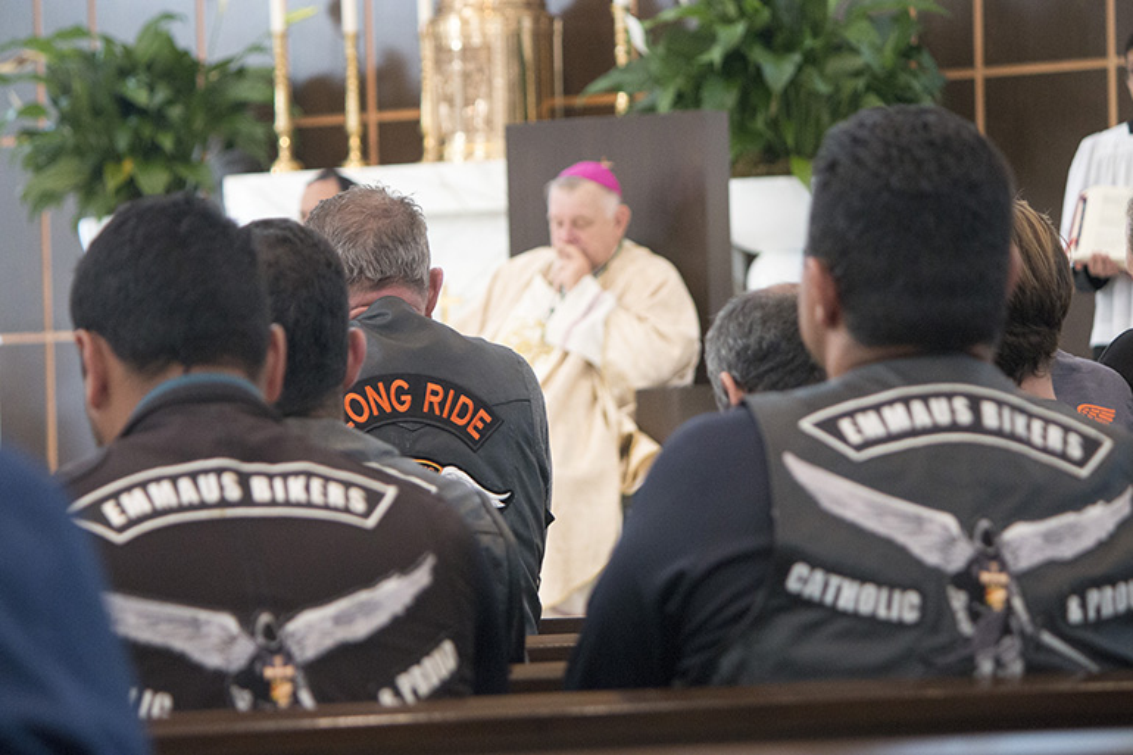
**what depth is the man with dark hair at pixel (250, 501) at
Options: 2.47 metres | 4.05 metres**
2.47 metres

